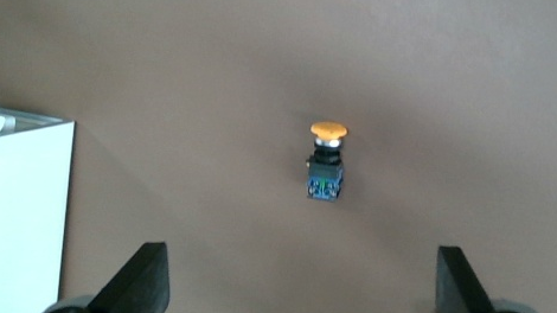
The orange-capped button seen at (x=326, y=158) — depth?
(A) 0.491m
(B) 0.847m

(A)

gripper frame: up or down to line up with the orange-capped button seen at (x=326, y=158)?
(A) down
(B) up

(A)

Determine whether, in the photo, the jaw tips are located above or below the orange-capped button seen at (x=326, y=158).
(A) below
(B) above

(A)

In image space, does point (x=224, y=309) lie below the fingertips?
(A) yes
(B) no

(A)

